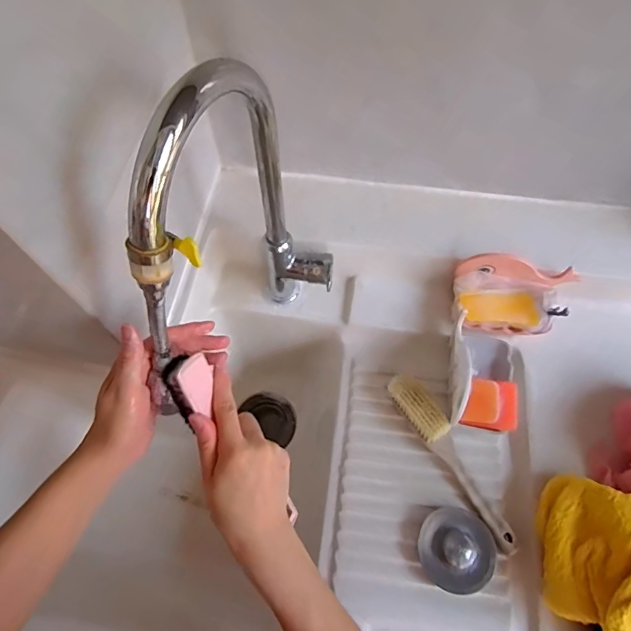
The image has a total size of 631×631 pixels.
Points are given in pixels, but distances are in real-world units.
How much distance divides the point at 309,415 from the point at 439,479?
286mm

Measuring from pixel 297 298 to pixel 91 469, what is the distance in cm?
36.3

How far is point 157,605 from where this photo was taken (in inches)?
25.64

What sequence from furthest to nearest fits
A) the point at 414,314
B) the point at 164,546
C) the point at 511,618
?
the point at 164,546
the point at 414,314
the point at 511,618

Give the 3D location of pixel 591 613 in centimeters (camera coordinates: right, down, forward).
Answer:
(26.6, 28.7, 42.5)

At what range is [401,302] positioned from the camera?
61.7 cm

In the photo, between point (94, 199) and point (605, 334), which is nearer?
point (94, 199)

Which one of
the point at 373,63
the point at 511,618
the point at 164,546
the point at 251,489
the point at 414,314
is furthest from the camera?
the point at 164,546

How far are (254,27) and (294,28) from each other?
0.05m

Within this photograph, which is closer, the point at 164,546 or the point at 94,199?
the point at 94,199

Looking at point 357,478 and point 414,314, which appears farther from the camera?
point 414,314

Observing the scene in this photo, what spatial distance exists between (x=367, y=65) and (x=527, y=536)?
575 millimetres

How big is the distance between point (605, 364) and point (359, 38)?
528 mm

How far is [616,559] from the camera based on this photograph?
0.43 metres

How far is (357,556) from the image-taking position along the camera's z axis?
19.62 inches

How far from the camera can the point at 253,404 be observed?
2.588 feet

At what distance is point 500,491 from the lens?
0.53m

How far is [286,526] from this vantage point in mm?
398

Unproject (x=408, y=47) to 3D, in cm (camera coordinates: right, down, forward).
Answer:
(10.9, -31.2, 51.3)

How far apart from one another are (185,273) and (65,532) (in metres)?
0.33

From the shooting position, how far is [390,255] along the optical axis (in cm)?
62.3

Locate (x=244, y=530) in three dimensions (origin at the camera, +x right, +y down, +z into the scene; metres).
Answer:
(-0.060, 0.179, 0.369)

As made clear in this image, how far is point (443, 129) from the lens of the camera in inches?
22.24
